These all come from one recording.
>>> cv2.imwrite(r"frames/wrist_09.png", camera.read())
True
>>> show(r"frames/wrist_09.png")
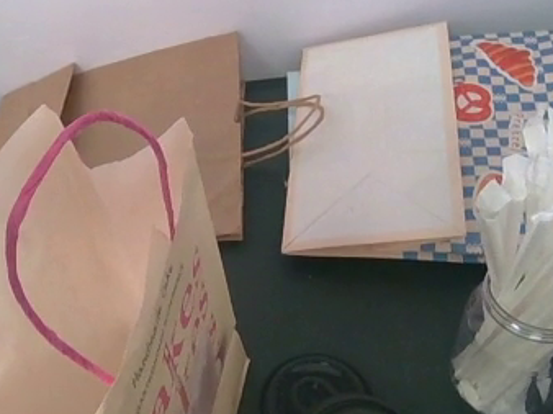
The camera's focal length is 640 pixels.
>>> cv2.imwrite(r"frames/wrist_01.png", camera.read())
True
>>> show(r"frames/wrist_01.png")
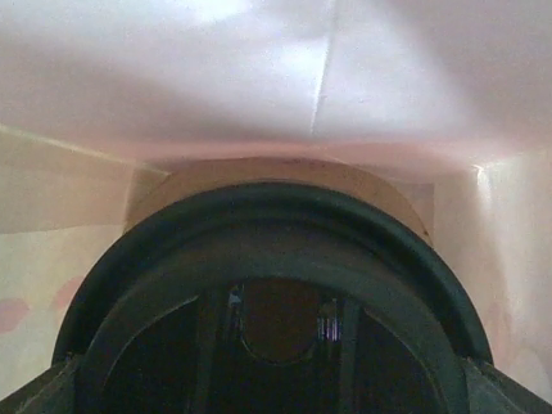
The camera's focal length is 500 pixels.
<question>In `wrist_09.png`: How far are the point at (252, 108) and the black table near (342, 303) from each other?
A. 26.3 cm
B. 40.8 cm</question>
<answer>A</answer>
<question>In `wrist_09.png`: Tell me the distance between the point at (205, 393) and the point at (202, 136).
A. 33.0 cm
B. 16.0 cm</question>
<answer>A</answer>
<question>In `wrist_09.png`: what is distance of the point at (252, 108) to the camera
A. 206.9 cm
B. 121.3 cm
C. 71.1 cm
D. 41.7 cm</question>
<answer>C</answer>
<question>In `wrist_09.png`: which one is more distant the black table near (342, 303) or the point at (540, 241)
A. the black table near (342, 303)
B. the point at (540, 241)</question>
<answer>A</answer>
